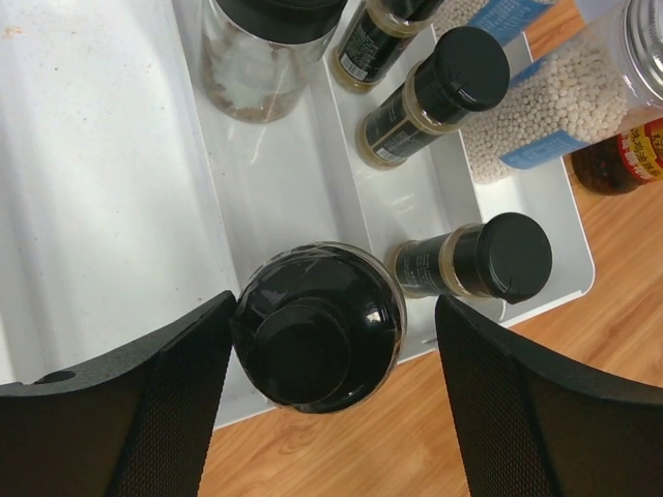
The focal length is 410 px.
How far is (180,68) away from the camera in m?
0.239

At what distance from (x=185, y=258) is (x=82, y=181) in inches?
2.71

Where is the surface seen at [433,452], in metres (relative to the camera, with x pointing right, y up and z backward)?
(0.066, -0.139, -0.277)

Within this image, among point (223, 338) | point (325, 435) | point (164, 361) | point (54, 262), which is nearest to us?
point (164, 361)

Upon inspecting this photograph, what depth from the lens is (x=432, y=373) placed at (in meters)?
0.284

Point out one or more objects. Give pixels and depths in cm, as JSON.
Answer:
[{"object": "dark jar", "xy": [620, 155], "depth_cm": 30.9}, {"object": "bead-filled shaker", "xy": [566, 103], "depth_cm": 21.2}, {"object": "wide black-capped jar", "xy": [317, 334], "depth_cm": 10.4}]

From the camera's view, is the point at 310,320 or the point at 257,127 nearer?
the point at 310,320

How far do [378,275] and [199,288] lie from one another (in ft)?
0.470

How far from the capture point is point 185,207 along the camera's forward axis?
236 mm

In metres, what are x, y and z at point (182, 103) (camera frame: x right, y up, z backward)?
(-0.094, 0.090, -0.242)

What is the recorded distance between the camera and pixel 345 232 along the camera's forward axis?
0.872 feet

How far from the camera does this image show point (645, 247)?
0.368 m

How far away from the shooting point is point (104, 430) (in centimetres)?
6.6

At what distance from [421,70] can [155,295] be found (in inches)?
7.27

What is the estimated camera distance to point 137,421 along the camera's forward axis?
0.077 meters

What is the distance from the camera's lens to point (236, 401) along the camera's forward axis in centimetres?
23.0

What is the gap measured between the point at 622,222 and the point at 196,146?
1.193 feet

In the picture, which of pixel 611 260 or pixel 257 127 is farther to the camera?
pixel 611 260
